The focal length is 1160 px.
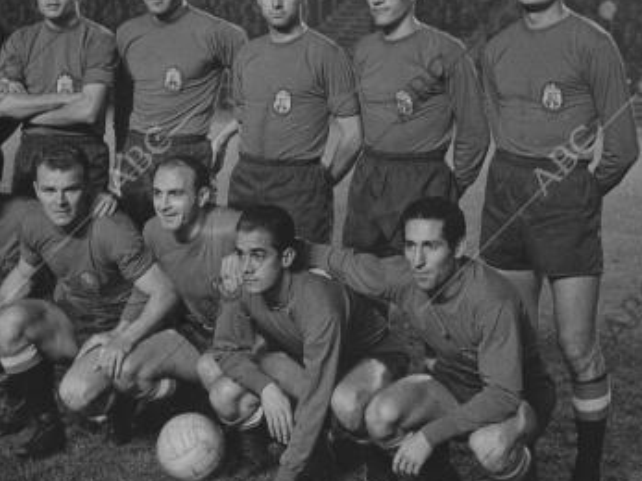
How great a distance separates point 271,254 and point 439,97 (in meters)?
0.85

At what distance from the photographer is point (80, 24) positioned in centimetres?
412

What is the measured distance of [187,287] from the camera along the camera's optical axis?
150 inches

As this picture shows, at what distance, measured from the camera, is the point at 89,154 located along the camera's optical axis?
417cm

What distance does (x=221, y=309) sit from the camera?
370cm

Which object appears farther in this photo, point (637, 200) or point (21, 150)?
point (637, 200)

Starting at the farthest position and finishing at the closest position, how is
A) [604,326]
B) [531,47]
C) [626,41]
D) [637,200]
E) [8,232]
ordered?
[626,41], [637,200], [604,326], [8,232], [531,47]

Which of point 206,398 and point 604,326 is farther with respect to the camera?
point 604,326

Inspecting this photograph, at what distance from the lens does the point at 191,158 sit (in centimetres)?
371

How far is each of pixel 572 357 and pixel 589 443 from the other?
0.28 meters

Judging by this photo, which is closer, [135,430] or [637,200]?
[135,430]

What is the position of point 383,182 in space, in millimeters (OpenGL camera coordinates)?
(204, 191, -3791)

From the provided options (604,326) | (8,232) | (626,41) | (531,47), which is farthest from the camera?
(626,41)

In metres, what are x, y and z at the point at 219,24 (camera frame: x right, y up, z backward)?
(-0.36, 0.77, -4.07)

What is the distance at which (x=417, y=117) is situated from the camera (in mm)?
3745

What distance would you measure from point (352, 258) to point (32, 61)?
148 centimetres

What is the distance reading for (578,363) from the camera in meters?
3.42

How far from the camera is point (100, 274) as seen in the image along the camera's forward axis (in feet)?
12.8

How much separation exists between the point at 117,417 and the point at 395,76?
4.79 feet

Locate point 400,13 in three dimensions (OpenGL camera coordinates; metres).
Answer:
(0.25, 0.71, -3.64)

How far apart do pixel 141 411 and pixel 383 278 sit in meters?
1.06

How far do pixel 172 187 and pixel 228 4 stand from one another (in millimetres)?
11795

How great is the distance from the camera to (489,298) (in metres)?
3.14
